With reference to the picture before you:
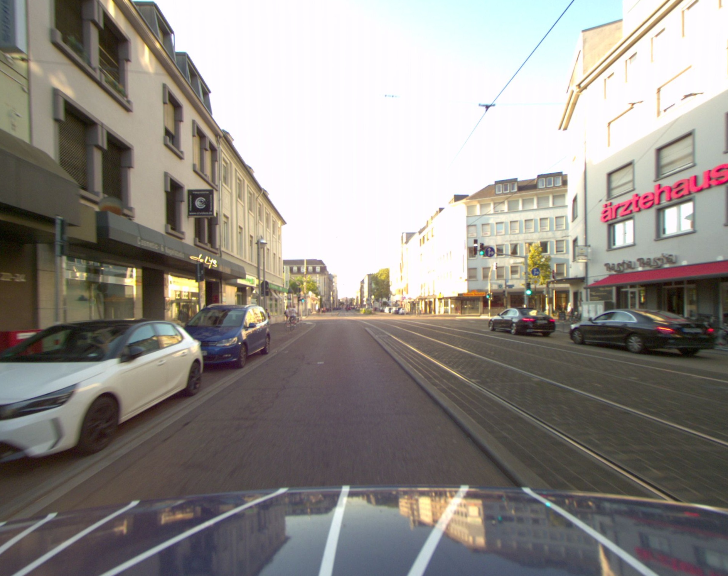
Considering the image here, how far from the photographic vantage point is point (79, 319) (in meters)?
9.30

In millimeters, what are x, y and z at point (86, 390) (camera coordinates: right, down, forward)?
(-3066, 1127, 3647)

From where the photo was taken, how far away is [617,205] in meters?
22.1

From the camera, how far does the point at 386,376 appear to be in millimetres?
8256

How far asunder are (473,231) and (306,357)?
4460 cm

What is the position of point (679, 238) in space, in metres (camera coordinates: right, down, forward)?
(15.19, -2.32, 18.04)

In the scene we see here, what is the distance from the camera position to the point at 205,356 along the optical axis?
820 cm

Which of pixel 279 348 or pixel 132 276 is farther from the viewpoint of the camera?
pixel 279 348

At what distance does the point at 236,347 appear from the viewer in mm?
8731

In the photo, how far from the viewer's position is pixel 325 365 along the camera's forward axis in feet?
33.1

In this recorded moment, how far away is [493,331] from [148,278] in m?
17.9

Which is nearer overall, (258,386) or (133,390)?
(133,390)

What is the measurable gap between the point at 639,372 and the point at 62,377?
10.9m

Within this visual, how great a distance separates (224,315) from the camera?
990 cm

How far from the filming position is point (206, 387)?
7438mm

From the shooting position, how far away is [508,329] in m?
19.2

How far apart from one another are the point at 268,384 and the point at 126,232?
5.24 m

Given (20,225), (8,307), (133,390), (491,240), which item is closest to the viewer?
(133,390)

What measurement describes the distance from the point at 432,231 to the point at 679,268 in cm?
4923

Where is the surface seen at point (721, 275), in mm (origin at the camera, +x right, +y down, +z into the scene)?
(13903, -449, 14552)

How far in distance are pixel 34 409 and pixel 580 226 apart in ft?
98.5

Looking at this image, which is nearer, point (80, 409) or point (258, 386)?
point (80, 409)

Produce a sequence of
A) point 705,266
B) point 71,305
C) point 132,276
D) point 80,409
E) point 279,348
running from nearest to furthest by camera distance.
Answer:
point 80,409
point 71,305
point 132,276
point 279,348
point 705,266
